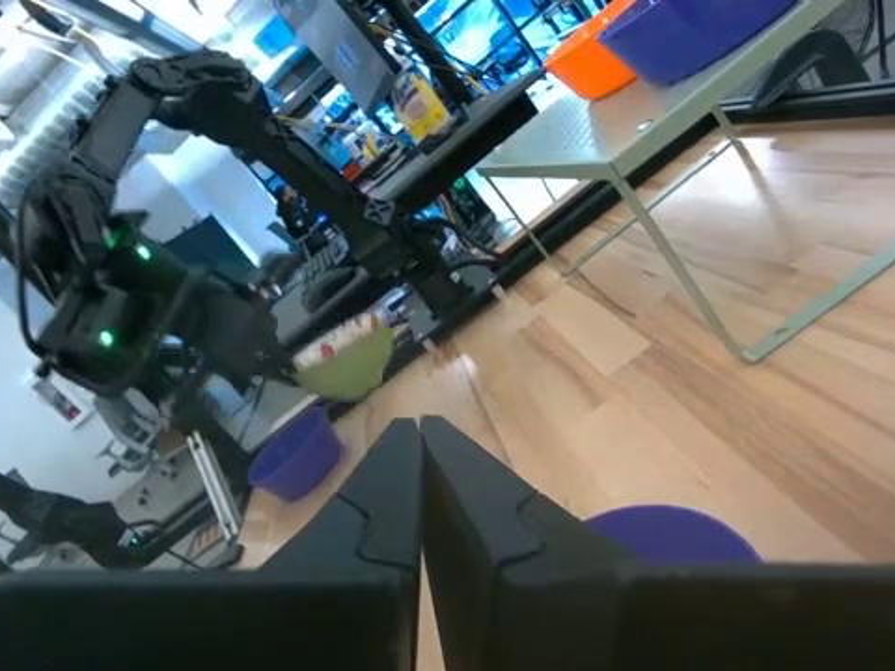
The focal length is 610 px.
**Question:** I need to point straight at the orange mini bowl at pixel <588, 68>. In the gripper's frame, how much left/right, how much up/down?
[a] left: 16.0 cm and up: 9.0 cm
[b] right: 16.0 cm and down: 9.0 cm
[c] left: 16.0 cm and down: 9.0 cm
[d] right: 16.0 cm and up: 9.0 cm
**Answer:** d

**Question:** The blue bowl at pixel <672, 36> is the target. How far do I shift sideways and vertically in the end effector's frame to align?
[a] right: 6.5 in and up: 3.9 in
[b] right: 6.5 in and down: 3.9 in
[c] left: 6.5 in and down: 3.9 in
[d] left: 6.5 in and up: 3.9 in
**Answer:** a

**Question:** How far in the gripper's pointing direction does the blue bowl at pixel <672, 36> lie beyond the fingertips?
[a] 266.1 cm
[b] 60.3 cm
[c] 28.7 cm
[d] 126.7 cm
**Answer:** c

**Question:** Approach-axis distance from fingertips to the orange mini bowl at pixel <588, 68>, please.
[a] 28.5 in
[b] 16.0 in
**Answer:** b

